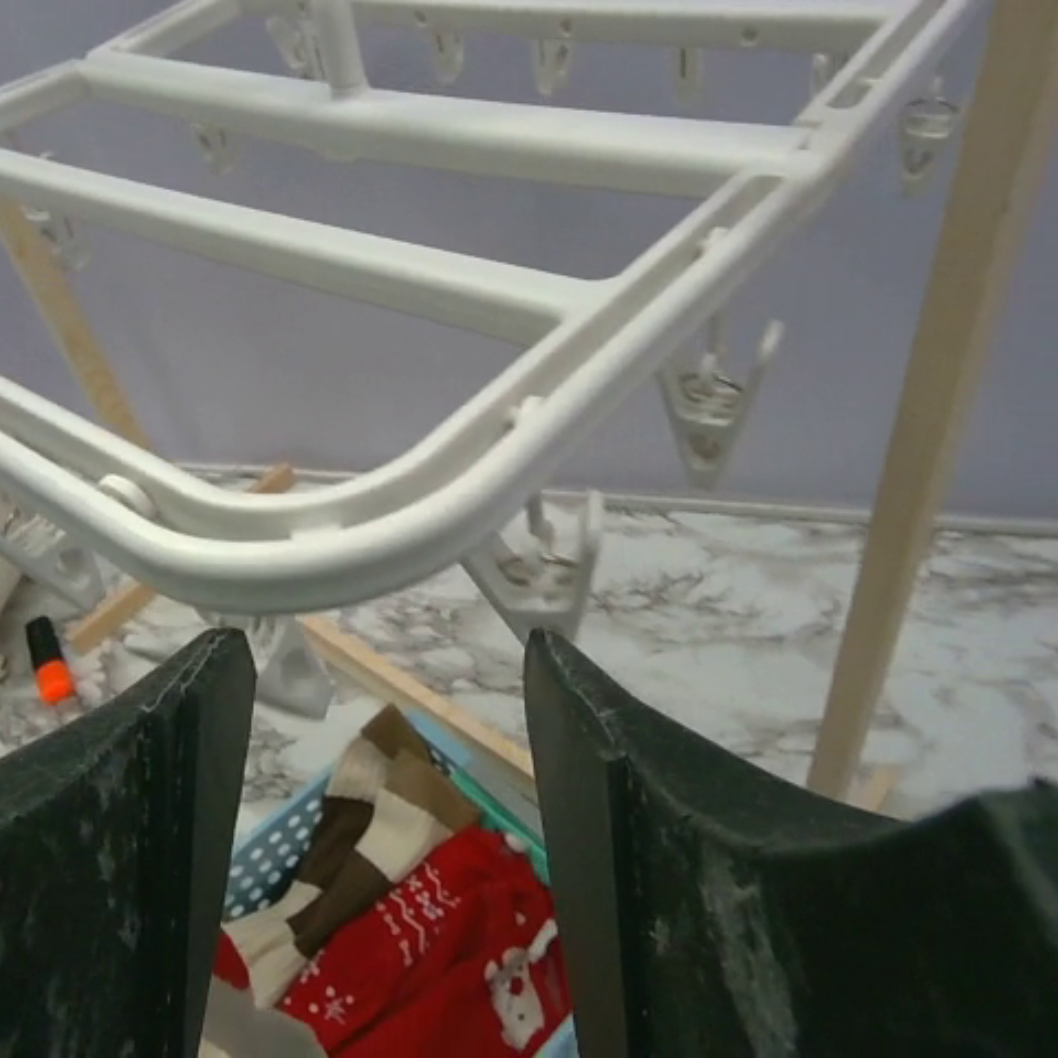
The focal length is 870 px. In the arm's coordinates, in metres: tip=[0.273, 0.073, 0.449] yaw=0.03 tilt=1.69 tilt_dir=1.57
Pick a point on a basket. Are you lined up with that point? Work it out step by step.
Basket: pixel (265, 860)
Spot straight below the gripper: (382, 648)
Gap right in the picture ≈ -0.165 m
Gap up in the picture ≈ 0.162 m (as if seen from straight overhead; perspective puts the point's pixel below the landing spot)
Picture right, in the arm's axes = (cos(yaw), sin(yaw)) = (cos(0.03), sin(0.03)) = (1.000, 0.030)
Picture up, in the arm's axes = (-sin(yaw), cos(yaw)) = (-0.030, 1.000)
Move = gap right × picture right + gap up × picture up = -0.165 × (1.000, 0.030) + 0.162 × (-0.030, 1.000) = (-0.170, 0.157) m
Target = tip + move = (0.273, 0.073) + (-0.170, 0.157) = (0.103, 0.230) m
Length of the move = √((-0.170)² + 0.157²) = 0.231 m
Lined up (within 0.02 m)? 0.231 ≥ 0.02, so no
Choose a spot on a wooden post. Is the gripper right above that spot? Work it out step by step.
Wooden post: pixel (1034, 34)
Spot straight below the gripper: (382, 648)
Gap right in the picture ≈ 0.128 m
Gap up in the picture ≈ 0.073 m
Picture right, in the arm's axes = (cos(yaw), sin(yaw)) = (cos(0.03), sin(0.03)) = (1.000, 0.030)
Picture up, in the arm's axes = (-sin(yaw), cos(yaw)) = (-0.030, 1.000)
Move = gap right × picture right + gap up × picture up = 0.128 × (1.000, 0.030) + 0.073 × (-0.030, 1.000) = (0.126, 0.077) m
Target = tip + move = (0.273, 0.073) + (0.126, 0.077) = (0.399, 0.150) m
Length of the move = √(0.126² + 0.077²) = 0.148 m
Lined up (within 0.02 m)? 0.148 ≥ 0.02, so no
